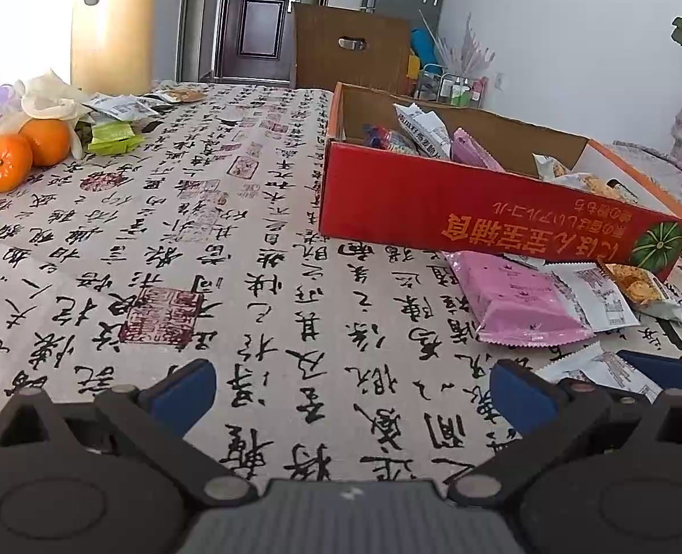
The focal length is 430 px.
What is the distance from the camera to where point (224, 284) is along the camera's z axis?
0.242 m

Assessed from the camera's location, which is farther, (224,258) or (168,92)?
(168,92)

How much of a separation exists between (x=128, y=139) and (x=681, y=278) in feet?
1.887

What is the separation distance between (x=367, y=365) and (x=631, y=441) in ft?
0.489

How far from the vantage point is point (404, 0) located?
8.582 feet

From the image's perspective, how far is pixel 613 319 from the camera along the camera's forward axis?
0.811 feet

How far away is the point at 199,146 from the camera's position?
0.419 meters

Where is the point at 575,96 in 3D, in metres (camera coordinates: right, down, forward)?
(0.854, -0.648, 1.297)

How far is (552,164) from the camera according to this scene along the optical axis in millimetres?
383

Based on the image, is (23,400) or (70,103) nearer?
(23,400)

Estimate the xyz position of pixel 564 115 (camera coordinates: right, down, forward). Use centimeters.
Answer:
(83.5, -59.9, 137.2)

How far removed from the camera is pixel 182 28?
293.8 cm

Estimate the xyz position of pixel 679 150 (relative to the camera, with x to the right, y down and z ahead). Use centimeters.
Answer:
(75.6, -27.4, 70.8)

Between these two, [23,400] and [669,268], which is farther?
[669,268]

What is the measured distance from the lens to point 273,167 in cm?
39.6

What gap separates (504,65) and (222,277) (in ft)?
6.793

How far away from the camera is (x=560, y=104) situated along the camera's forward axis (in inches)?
54.78

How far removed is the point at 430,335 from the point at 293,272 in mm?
90

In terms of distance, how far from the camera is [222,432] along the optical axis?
16.2 centimetres

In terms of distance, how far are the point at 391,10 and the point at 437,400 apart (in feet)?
10.401

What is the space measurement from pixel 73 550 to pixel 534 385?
0.373 ft

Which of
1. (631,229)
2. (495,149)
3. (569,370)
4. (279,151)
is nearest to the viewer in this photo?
(569,370)

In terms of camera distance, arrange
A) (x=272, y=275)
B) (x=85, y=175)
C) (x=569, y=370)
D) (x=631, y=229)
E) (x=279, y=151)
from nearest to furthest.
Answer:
(x=569, y=370) < (x=272, y=275) < (x=631, y=229) < (x=85, y=175) < (x=279, y=151)
